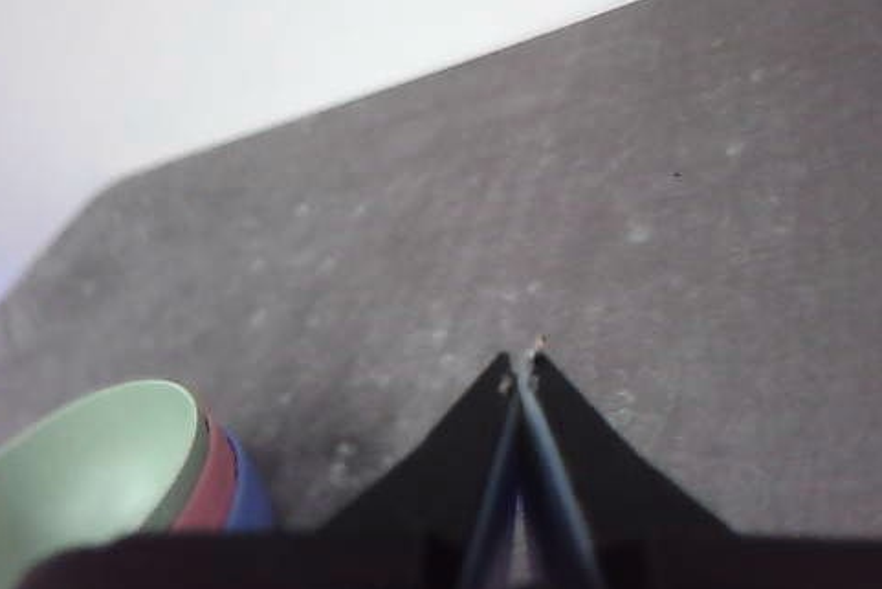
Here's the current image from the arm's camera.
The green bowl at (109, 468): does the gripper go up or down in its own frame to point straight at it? down
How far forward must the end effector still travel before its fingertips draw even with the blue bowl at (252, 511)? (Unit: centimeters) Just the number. 20.4
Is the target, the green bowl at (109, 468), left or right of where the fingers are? left
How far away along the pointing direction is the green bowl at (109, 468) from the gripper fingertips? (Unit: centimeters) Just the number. 26.5
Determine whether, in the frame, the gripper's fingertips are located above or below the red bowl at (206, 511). above
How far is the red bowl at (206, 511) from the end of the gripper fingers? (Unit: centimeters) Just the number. 29.8
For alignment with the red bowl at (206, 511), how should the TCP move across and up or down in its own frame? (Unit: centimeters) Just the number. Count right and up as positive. -14.1, -18.7
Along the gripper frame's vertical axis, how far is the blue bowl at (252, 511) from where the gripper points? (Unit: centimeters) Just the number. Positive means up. -20.4
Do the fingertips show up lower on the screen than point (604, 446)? no
